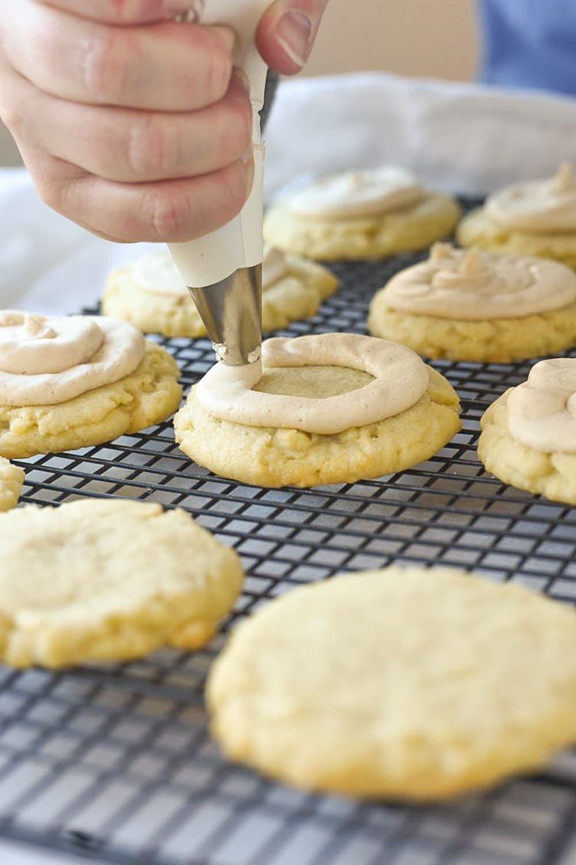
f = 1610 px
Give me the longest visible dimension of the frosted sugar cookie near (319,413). Around 3.0 inches.
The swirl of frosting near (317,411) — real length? Around 2.5 inches.
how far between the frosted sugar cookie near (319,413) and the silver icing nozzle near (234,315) Around 1.5 inches.
